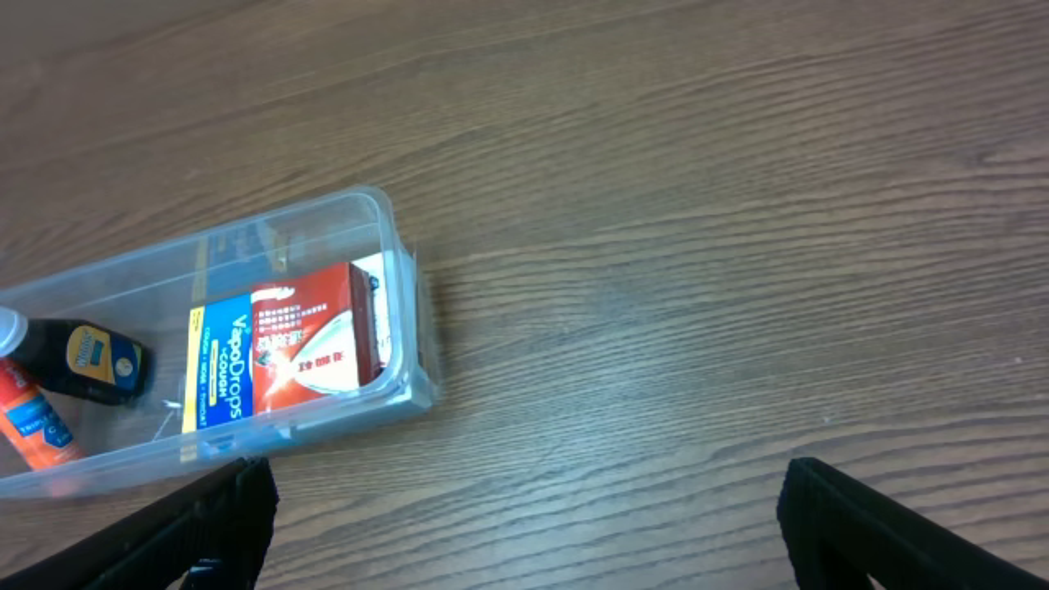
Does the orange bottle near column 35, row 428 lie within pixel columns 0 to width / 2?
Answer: yes
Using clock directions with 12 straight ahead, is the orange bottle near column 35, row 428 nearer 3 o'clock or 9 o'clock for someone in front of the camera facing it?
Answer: 3 o'clock
